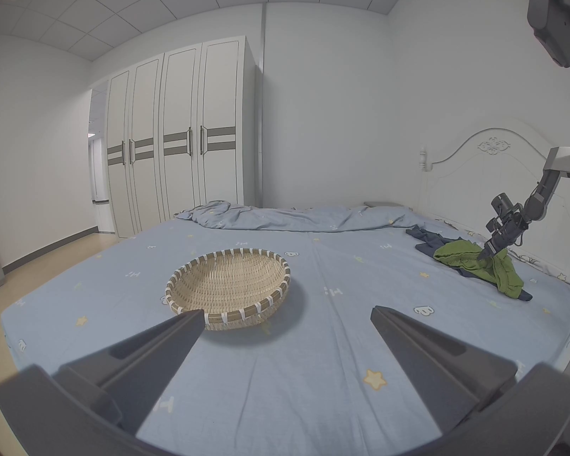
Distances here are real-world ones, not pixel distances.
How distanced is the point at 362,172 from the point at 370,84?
100.4cm

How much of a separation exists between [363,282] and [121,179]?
2147 millimetres

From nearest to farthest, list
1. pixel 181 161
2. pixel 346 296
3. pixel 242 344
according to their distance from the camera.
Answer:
pixel 242 344 → pixel 346 296 → pixel 181 161

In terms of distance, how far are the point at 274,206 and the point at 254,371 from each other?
1.805 metres

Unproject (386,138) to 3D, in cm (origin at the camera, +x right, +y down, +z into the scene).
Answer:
(111.3, -97.2, 172.0)

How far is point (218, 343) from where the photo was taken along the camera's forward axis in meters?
0.290

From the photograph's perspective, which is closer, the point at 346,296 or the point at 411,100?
the point at 346,296

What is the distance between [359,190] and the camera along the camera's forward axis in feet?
6.208

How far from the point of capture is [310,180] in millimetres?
1887

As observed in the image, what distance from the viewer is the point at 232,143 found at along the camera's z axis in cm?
133.6

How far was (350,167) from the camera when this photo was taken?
6.005 feet

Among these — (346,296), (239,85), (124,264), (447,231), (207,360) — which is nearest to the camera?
(207,360)

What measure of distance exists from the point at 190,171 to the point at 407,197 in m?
2.049

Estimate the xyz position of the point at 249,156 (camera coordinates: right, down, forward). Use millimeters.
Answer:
(-326, -653, 1587)

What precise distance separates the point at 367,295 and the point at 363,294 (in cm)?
1.0

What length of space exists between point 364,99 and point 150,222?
8.270 ft

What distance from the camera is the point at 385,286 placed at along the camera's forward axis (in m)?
0.452

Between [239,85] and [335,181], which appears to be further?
[335,181]

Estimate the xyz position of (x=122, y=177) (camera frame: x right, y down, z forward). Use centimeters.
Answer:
(-159.4, -48.4, 139.6)

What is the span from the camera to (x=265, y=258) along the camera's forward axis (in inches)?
19.61

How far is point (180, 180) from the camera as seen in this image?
1.413 meters

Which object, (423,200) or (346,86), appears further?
(346,86)

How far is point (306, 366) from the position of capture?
0.826 ft
